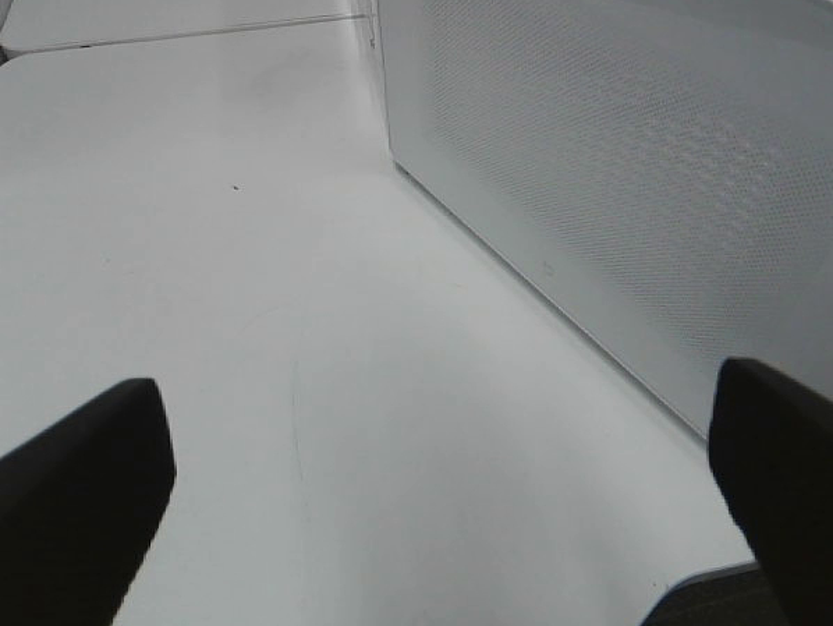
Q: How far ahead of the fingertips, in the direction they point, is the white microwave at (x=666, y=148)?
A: 7.8 in
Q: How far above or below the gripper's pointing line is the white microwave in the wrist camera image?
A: 0.9 in up
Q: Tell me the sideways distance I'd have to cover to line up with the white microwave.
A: 3.9 in to the right
